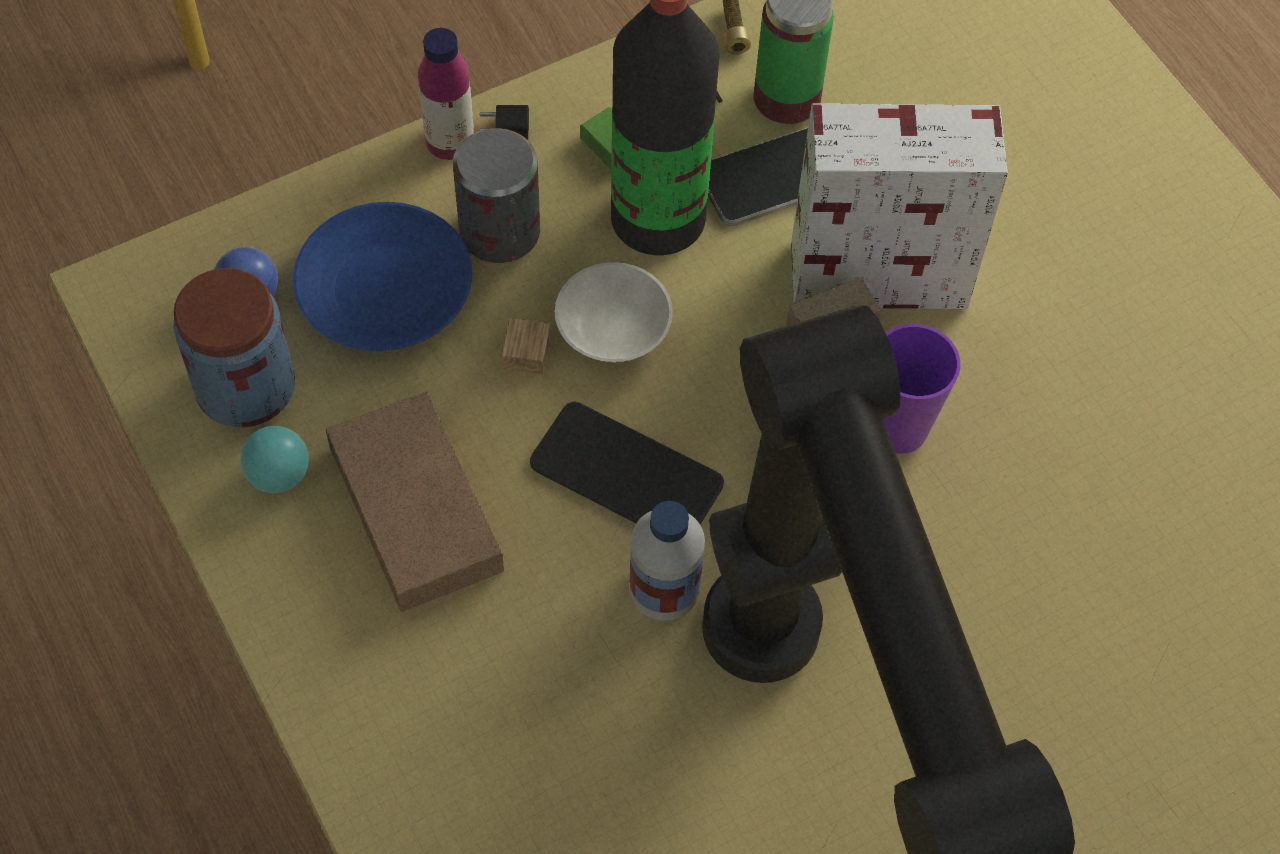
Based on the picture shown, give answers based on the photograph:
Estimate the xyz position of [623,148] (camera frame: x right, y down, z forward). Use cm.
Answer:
(-1.4, -23.9, 175.8)

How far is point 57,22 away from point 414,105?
52.3 centimetres

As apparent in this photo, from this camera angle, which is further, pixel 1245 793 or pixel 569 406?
pixel 569 406

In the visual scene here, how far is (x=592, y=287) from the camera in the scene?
183.8 cm

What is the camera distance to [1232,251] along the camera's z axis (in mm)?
1886

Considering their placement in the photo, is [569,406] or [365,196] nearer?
[569,406]

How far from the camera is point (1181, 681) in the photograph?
1.676 m

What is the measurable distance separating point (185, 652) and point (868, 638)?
135.3 centimetres

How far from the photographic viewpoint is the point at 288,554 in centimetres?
171.6

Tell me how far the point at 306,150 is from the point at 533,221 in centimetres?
101.0

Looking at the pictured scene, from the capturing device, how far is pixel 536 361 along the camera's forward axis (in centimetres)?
178.9

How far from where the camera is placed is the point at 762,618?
1.603 m

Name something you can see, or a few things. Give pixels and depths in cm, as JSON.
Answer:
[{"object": "cup", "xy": [920, 376], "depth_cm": 175.6}, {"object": "plate", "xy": [382, 276], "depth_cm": 184.9}]

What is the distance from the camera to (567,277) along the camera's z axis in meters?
1.857

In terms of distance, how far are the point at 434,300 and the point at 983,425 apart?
1.636 feet

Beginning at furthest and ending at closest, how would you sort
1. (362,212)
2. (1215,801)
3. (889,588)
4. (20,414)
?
(20,414), (362,212), (1215,801), (889,588)

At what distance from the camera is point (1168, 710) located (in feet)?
5.456

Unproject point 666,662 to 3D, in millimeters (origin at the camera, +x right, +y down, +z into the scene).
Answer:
(22, 192, 1675)
